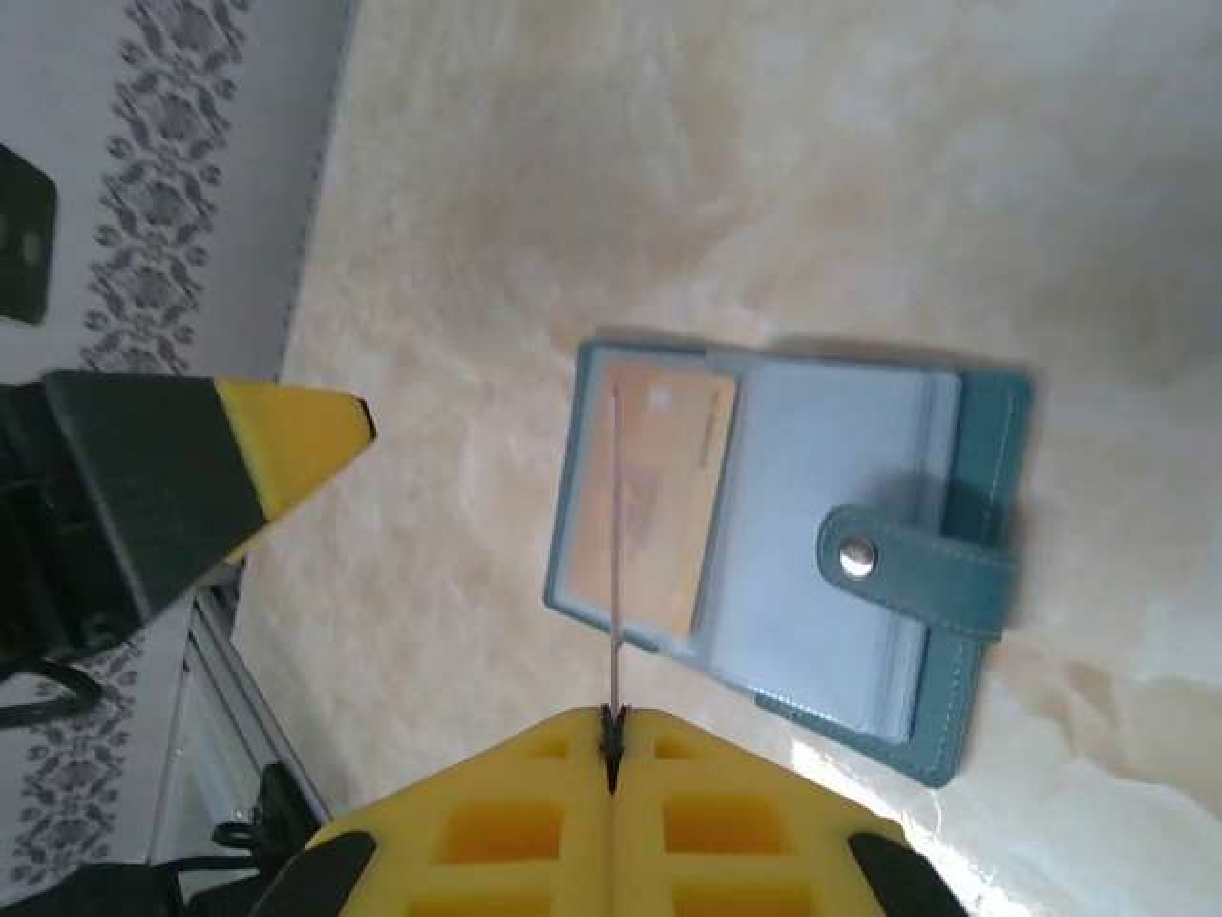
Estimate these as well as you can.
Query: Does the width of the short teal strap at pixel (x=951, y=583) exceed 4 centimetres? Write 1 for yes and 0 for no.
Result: 0
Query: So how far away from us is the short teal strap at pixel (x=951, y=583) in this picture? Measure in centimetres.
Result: 17.1 centimetres
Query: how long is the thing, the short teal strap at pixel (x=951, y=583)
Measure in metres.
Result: 0.044 metres
